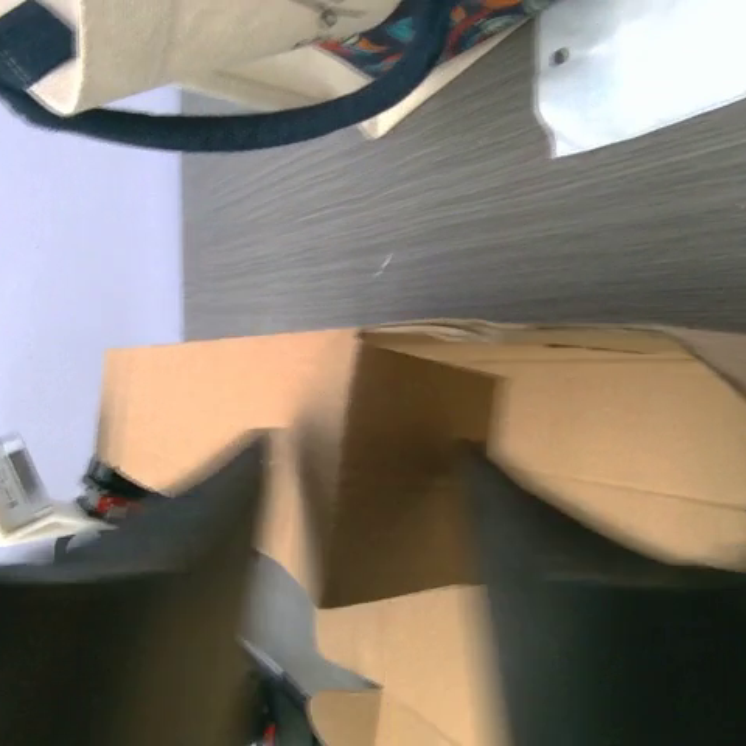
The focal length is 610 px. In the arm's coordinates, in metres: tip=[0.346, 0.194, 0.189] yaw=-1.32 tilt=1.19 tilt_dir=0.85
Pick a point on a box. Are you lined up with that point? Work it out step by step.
Box: pixel (656, 431)
Going straight down, the gripper lands at: (699, 418)
Offset right in the image ≈ -0.019 m
Offset up in the image ≈ -0.007 m
Image right, in the arm's axes = (cos(yaw), sin(yaw)) = (cos(-1.32), sin(-1.32)) = (0.248, -0.969)
Image up, in the arm's axes = (-sin(yaw), cos(yaw)) = (0.969, 0.248)
Move = offset right × image right + offset up × image up = -0.019 × (0.248, -0.969) + (-0.007) × (0.969, 0.248) = (-0.011, 0.017) m
Goal = tip + move = (0.346, 0.194) + (-0.011, 0.017) = (0.335, 0.211) m
Distance to move = √((-0.011)² + 0.017²) = 0.02025 m
Lined up (within 0.02 m)? 0.02025 ≥ 0.02, so no
